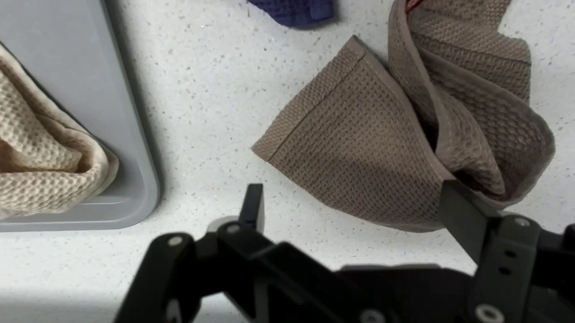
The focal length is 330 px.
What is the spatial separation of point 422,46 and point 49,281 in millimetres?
455

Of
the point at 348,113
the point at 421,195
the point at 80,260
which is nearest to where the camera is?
the point at 421,195

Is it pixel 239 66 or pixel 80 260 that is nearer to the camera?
pixel 239 66

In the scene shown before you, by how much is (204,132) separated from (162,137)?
36 mm

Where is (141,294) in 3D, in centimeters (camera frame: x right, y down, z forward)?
(-3.8, 3.5, 8.3)

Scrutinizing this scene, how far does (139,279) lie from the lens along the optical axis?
0.089 metres

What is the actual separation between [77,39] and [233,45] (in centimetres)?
10.9

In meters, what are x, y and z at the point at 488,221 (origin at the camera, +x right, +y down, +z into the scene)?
(0.072, 0.023, 0.119)

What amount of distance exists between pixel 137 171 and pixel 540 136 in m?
0.304

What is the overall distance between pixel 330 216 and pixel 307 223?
25 millimetres

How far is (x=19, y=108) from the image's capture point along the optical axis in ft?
0.757

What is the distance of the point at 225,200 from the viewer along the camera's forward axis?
317mm

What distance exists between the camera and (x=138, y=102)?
261 millimetres

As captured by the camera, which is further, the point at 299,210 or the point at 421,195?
the point at 299,210

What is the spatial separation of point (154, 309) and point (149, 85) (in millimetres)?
212

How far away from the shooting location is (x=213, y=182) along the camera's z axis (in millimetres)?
306

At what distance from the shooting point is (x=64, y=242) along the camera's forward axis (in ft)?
1.132

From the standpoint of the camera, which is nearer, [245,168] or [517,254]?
[517,254]

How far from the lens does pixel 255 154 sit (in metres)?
0.272

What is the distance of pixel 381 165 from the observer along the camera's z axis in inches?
9.06

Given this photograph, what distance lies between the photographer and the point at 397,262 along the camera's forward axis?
14.64 inches

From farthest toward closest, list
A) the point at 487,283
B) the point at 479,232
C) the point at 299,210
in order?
1. the point at 299,210
2. the point at 479,232
3. the point at 487,283

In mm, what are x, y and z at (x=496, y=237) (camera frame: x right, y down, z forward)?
(62, 24, 99)
